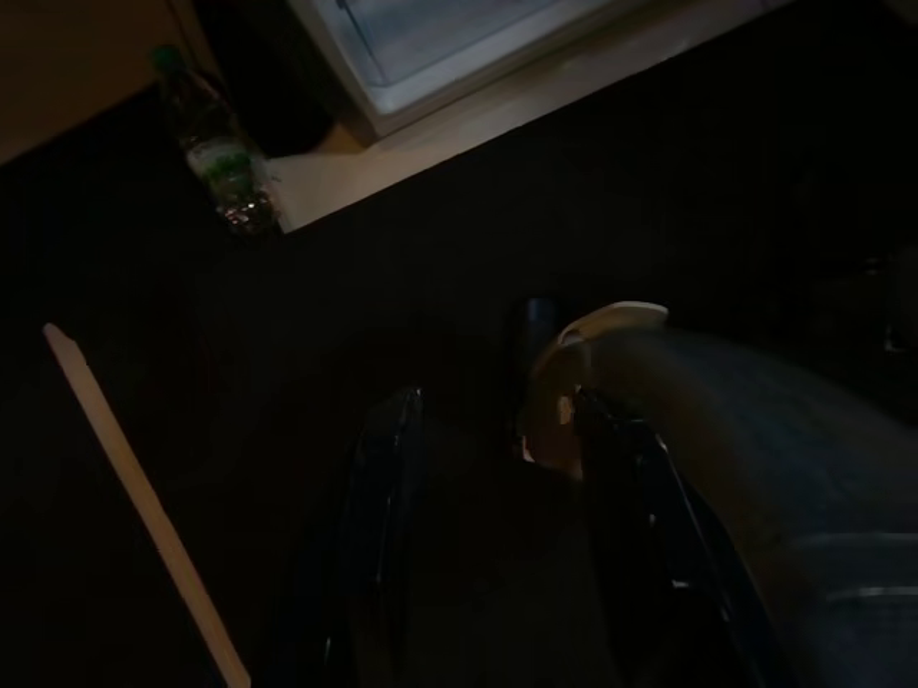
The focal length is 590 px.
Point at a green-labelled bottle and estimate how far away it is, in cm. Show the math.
Location: (198, 115)
Edges: (162, 46), (260, 235)
Apparent size = sqrt((260 - 162)^2 + (235 - 46)^2) = 213 px
Actual size ≈ 23.4 cm
Distance from the camera = focal length * actual size / apparent size = 590 * 23.4 / 213 = 64.8 cm
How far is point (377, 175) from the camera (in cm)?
70.2
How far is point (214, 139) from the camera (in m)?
0.642
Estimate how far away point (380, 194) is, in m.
0.710
